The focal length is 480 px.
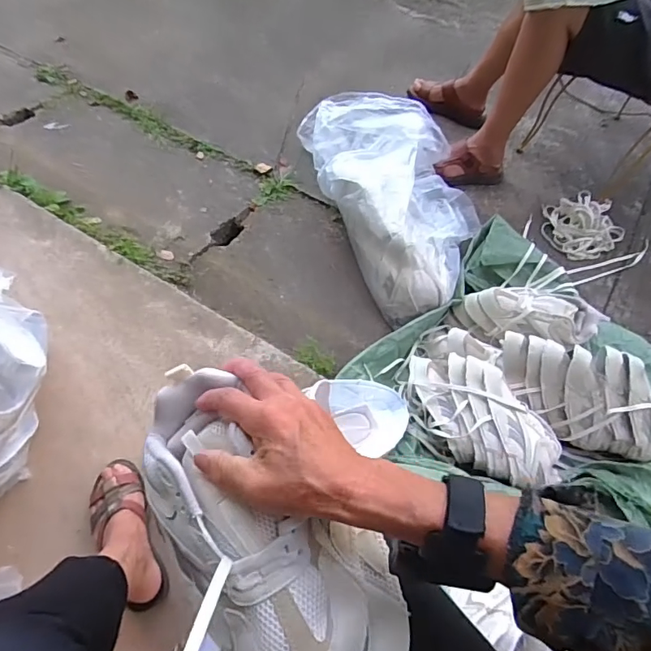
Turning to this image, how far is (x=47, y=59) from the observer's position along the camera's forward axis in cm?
155.4

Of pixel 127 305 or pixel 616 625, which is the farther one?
pixel 127 305

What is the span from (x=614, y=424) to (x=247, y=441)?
670 mm

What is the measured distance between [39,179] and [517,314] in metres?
1.171

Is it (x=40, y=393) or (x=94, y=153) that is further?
(x=94, y=153)

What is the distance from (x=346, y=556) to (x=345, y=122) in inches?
41.17

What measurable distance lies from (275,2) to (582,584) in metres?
1.943

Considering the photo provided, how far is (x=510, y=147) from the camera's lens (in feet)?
4.159

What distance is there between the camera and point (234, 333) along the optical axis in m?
0.940

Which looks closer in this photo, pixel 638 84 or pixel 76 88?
pixel 638 84

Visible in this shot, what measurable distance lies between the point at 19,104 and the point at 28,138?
176 millimetres

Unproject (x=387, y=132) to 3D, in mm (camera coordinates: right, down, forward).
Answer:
(148, -458, 1137)

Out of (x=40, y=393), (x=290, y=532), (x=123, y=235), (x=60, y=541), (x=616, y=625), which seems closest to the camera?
(x=616, y=625)

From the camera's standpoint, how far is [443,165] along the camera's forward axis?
120.9 cm

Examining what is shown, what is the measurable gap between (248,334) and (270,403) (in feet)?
2.074

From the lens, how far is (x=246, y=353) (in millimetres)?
915

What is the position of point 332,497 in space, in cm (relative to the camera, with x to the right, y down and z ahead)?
(0.4, 10.5, 29.1)

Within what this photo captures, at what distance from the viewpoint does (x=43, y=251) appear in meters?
1.039

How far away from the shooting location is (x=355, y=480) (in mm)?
296

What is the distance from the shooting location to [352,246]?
110.3 cm

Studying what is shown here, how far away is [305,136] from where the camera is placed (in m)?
1.264

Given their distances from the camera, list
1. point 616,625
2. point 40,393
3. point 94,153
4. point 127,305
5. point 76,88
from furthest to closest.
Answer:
point 76,88
point 94,153
point 127,305
point 40,393
point 616,625

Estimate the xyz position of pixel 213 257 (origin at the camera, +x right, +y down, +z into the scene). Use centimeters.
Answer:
(-26.0, -15.7, 110.4)
